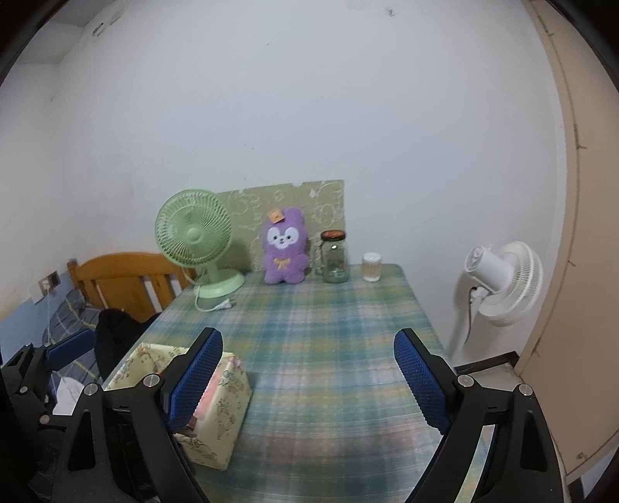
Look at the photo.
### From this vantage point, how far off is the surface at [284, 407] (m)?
0.325 metres

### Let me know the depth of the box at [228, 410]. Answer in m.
0.259 metres

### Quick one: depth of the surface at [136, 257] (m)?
0.796 metres

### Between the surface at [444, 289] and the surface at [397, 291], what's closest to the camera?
the surface at [397, 291]

